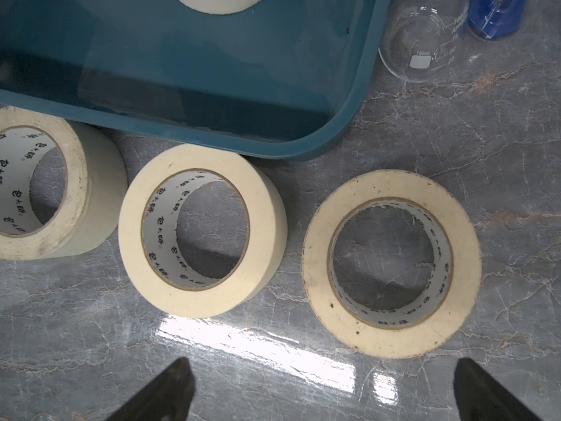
**Do we move right or left to line up with the carried roll at (190, 295)?**
Left.

**How much further along its pointing direction must the tool tip go to reach the level of the carried roll at (190, 295)? I need it in cm.**
8.2 cm.

